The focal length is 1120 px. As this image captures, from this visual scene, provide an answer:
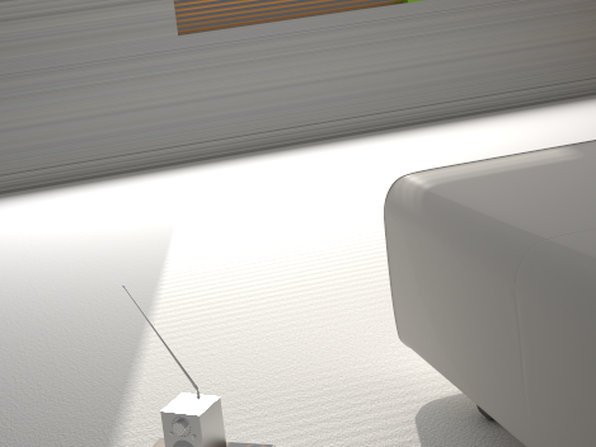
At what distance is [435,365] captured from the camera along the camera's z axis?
8.80 ft

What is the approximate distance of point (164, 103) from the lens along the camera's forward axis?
18.8 ft

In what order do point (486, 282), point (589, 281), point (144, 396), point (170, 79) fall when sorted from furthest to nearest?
point (170, 79)
point (144, 396)
point (486, 282)
point (589, 281)

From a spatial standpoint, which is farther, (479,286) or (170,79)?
(170,79)

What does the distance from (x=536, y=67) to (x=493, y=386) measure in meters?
4.20

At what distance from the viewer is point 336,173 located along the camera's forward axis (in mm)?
5238

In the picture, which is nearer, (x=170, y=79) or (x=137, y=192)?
(x=137, y=192)

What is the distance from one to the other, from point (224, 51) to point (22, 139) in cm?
113

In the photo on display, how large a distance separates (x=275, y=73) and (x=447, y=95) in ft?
3.24

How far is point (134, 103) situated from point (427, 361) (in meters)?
3.30

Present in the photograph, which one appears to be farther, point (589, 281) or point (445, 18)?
point (445, 18)

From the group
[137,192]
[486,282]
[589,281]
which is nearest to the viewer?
[589,281]

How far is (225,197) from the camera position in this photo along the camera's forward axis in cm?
501

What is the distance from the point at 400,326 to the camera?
2.85m

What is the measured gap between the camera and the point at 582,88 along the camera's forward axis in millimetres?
6402

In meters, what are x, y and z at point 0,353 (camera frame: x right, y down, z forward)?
(-0.89, 0.39, 3.40)

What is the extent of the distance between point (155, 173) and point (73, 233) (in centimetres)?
105

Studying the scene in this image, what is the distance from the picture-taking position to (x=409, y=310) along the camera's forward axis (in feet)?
9.07

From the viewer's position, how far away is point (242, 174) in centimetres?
543

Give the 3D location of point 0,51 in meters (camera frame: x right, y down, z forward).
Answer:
(-1.47, -0.84, 5.43)

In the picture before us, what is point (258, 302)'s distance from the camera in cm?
361

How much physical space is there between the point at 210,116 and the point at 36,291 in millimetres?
2067

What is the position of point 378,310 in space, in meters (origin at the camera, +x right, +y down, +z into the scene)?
(0.23, 0.25, 3.43)
